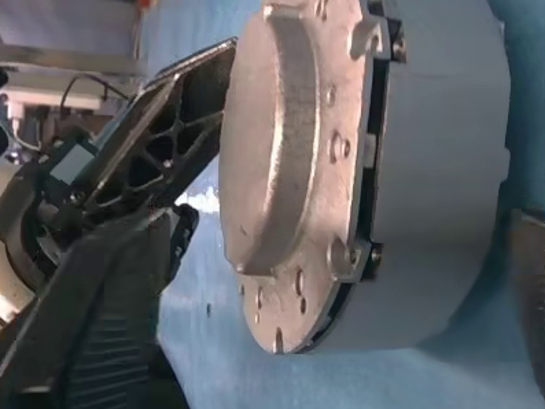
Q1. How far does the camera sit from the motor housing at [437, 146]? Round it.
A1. 4 in

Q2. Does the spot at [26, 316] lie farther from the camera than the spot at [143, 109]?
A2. no

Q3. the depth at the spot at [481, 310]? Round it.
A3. 5 in

